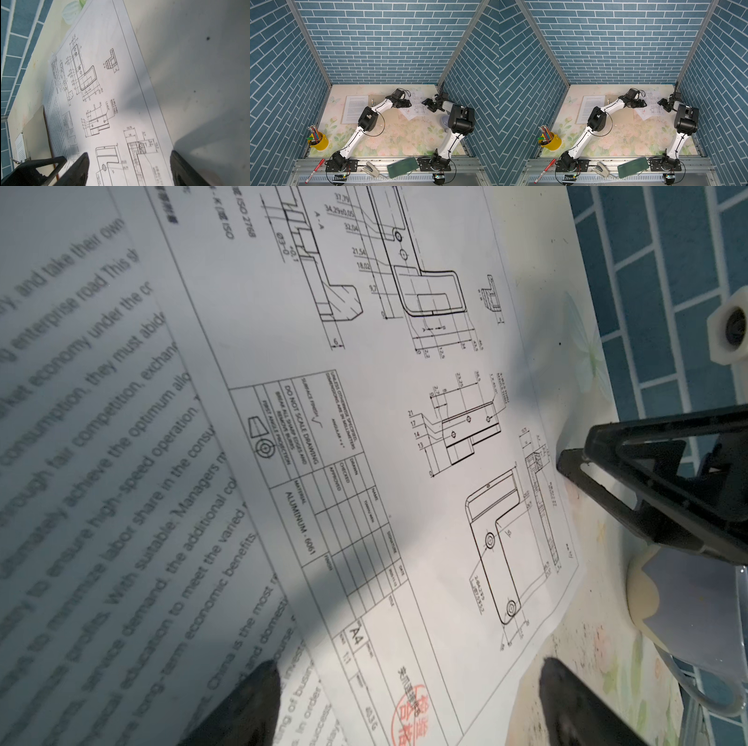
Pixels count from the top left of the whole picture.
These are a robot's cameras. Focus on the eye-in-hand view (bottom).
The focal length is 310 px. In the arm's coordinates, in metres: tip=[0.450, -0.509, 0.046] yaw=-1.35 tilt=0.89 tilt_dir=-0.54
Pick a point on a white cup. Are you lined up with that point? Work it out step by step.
White cup: at (689, 611)
Where the gripper would land if lowered straight down: (356, 645)
Error right in the picture ~ 0.301 m
Error up in the picture ~ -0.027 m (measured parallel to the ground, though from here the point appears above the landing spot)
Picture right, in the arm's axes = (cos(yaw), sin(yaw)) = (cos(-1.35), sin(-1.35)) = (0.219, -0.976)
Picture up, in the arm's axes = (-sin(yaw), cos(yaw)) = (0.976, 0.219)
Move = error right * picture right + error up * picture up = 0.301 * (0.219, -0.976) + (-0.027) * (0.976, 0.219) = (0.040, -0.300) m
Goal = tip + move = (0.450, -0.509) + (0.040, -0.300) = (0.490, -0.809) m
Length of the move = sqrt(0.040**2 + (-0.300)**2) = 0.303 m
Lined up (within 0.02 m)? 0.303 >= 0.02, so no
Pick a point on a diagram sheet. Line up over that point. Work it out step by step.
Diagram sheet: at (408, 429)
Where the gripper would land if lowered straight down: (356, 645)
Error right in the picture ~ 0.024 m
Error up in the picture ~ 0.081 m
Picture right, in the arm's axes = (cos(yaw), sin(yaw)) = (cos(-1.35), sin(-1.35)) = (0.219, -0.976)
Picture up, in the arm's axes = (-sin(yaw), cos(yaw)) = (0.976, 0.219)
Move = error right * picture right + error up * picture up = 0.024 * (0.219, -0.976) + 0.081 * (0.976, 0.219) = (0.084, -0.006) m
Goal = tip + move = (0.450, -0.509) + (0.084, -0.006) = (0.534, -0.515) m
Length of the move = sqrt(0.084**2 + (-0.006)**2) = 0.084 m
Lined up before moving (within 0.02 m)? 0.084 >= 0.02, so no
